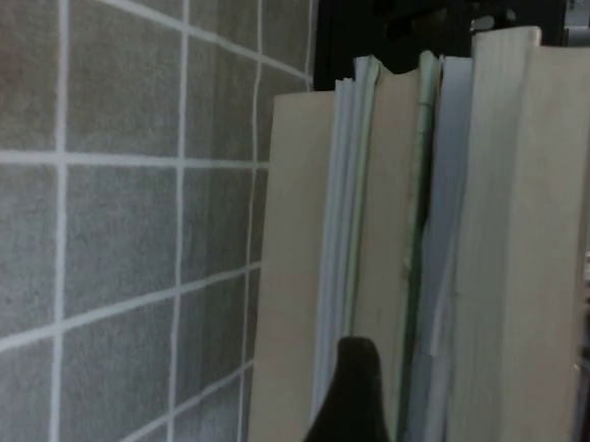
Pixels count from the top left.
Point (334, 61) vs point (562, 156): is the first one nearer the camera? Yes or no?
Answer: no
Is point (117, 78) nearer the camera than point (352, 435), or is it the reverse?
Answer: point (352, 435)
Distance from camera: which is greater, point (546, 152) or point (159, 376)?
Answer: point (159, 376)
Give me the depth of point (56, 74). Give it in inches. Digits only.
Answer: 5.6
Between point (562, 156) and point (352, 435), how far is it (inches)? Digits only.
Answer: 3.9
